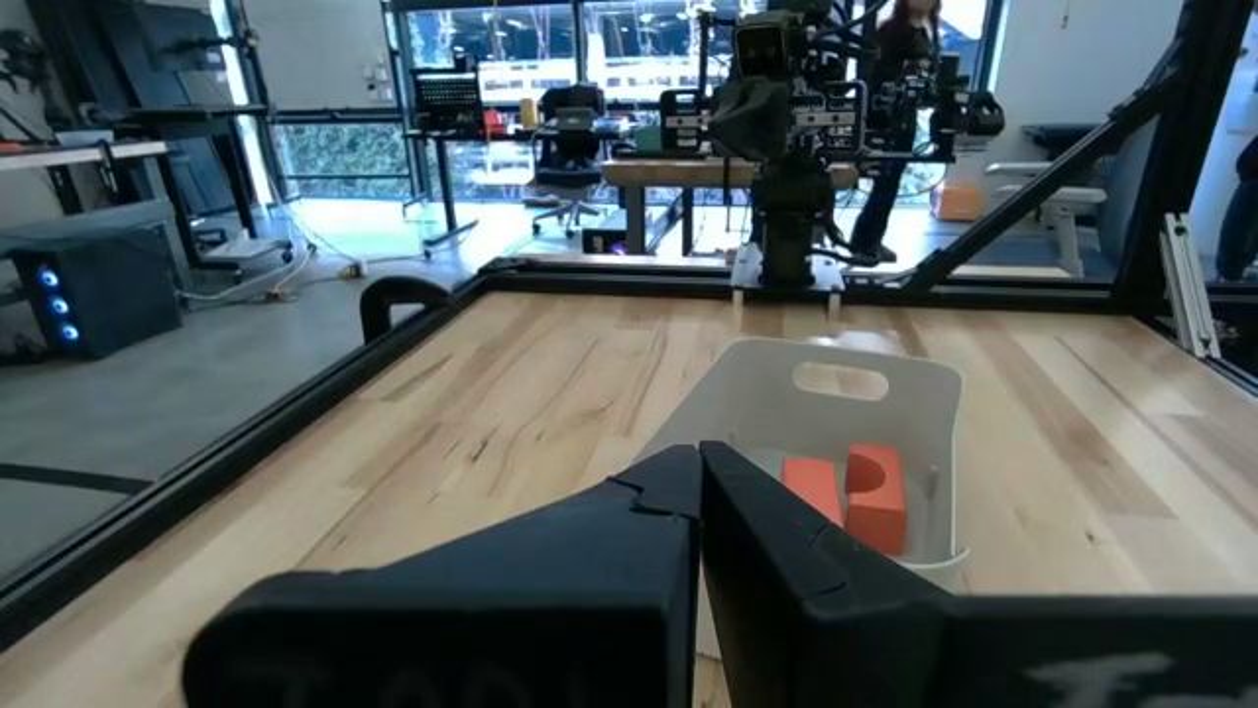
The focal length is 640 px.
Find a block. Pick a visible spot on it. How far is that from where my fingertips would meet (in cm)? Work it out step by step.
Where the fingertips would meet: at (694, 471), depth ≈ 11.0 cm
Block: at (875, 474), depth ≈ 36.2 cm
Ahead = object depth − fingertip depth = 36.2 − 11.0 = 25.2 cm
Right of the fingertips ≈ 12.7 cm
Down from the fingertips ≈ 4.6 cm
Total distance = √(ahead² + right² + down²) = √(25.2² + 12.7² + 4.6²) = 28.6 cm
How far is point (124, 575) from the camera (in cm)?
33.9
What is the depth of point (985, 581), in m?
0.33
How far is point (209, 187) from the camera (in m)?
4.06
